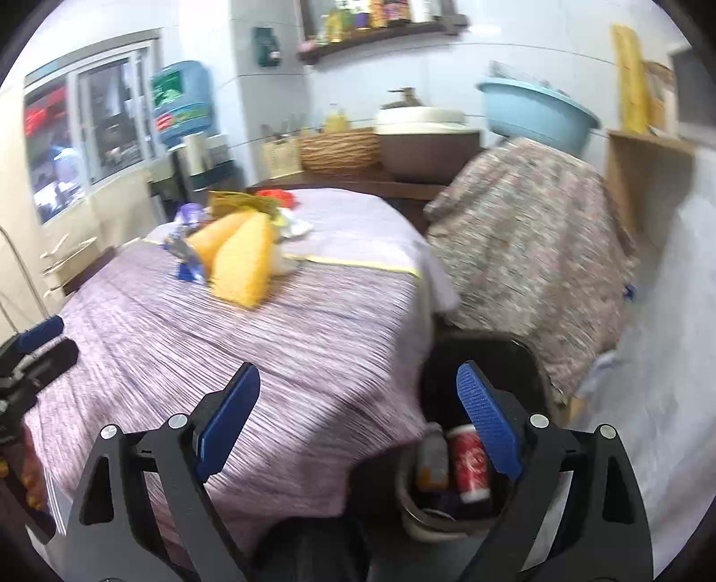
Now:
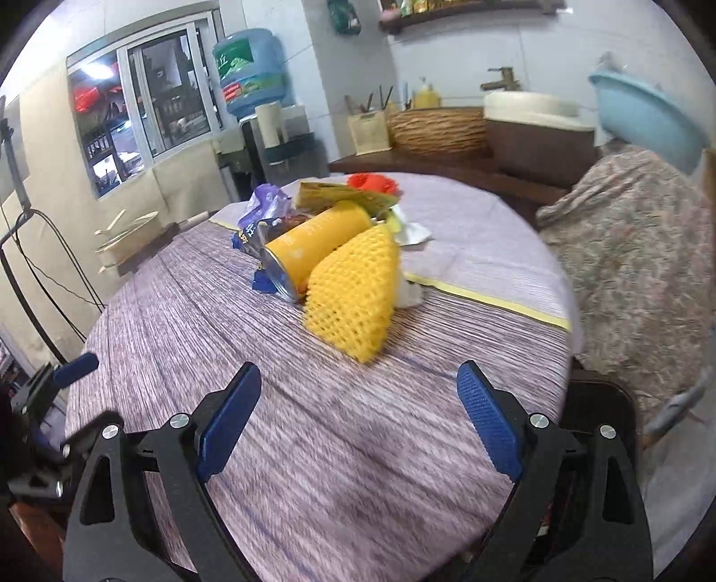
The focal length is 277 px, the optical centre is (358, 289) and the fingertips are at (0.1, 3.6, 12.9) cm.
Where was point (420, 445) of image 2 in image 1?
[287, 352]
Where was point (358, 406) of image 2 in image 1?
[245, 335]
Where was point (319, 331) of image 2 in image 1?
[221, 295]
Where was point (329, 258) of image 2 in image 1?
[227, 242]
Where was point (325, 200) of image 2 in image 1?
[231, 207]
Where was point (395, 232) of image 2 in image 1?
[282, 226]
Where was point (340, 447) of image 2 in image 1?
[232, 361]
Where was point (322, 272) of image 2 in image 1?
[223, 252]
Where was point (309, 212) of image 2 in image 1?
[219, 217]
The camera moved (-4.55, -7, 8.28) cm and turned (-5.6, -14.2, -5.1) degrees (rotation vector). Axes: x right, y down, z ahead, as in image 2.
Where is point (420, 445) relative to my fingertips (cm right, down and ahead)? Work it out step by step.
In image 1: (287, 352)
Lens distortion: too large to triangulate
Depth by eye ≈ 14.8 cm
Right of the camera ≈ 3.9 cm
Down from the camera ≈ 9.6 cm
Offset = (right, down, depth) - fingertips = (3.9, 9.6, 14.8) - (0.1, 3.6, 12.9) = (3.8, 6.0, 1.9) cm
Between the fingers? no
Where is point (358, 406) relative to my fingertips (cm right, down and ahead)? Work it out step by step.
In image 1: (245, 335)
Lens distortion: small
With the camera's turn undone = (245, 335) rotated by (5.6, 14.2, 5.1) degrees = (318, 299)
Parallax in y = 299 - 406 = -107 px
Pixels from centre = 299 - 289 = 10 px
Depth = (focal length × move down - pixels from centre × move ahead) / parallax = (277 × (-7) - 10 × 8.28) / (-107) = (-1939 - 82.8) / (-107) = -2021.8 / (-107) = 18.9 cm
Right of the camera ≈ 0.0 cm
Down from the camera ≈ 8.5 cm
Offset = (right, down, depth) - fingertips = (0.0, 8.5, 18.9) - (0.1, 3.6, 12.9) = (-0.1, 4.9, 6.0) cm
Between the fingers? no
